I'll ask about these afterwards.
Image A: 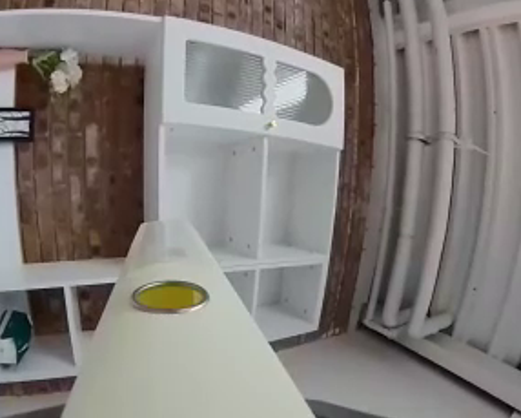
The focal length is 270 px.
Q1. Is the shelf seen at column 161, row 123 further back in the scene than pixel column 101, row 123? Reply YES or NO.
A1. NO

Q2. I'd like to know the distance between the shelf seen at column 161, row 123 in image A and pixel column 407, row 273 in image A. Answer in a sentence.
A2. The Euclidean distance from the shelf seen at column 161, row 123 in image A to pixel column 407, row 273 in image A measures 146.0 centimetres.

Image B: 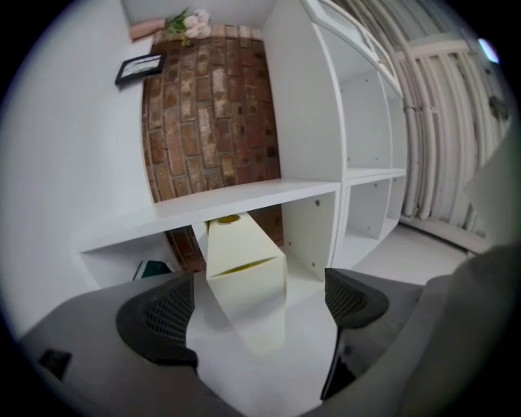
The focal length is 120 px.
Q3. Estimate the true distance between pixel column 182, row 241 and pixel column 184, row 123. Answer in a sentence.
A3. The 3D distance between pixel column 182, row 241 and pixel column 184, row 123 comes to 46.2 centimetres.

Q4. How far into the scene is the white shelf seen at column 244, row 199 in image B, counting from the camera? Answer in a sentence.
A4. From the lens, the white shelf seen at column 244, row 199 in image B is about 16.8 centimetres away.

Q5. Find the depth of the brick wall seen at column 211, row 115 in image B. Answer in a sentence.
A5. Judging by eye, the brick wall seen at column 211, row 115 in image B is 37.2 centimetres from the camera.

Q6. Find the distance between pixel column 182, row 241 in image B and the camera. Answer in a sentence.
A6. From where the picture was taken, pixel column 182, row 241 in image B is about 45.6 centimetres away.

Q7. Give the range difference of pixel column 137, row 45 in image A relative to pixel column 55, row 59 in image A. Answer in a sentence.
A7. The depth gap between pixel column 55, row 59 in image A and the farther pixel column 137, row 45 in image A is 12.7 centimetres.

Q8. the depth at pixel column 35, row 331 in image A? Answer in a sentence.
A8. The photo places pixel column 35, row 331 in image A at a depth of 78.9 centimetres.

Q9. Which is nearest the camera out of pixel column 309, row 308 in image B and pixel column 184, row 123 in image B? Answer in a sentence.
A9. Comparing pixel column 309, row 308 in image B with pixel column 184, row 123 in image B, the nearer to the camera is pixel column 309, row 308 in image B.

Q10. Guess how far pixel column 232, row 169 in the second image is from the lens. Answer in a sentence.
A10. Along the camera's viewing axis, pixel column 232, row 169 in the second image is 45.8 centimetres out.

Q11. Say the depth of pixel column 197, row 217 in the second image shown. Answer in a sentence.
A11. The distance from the camera to pixel column 197, row 217 in the second image shown is 14.6 centimetres.

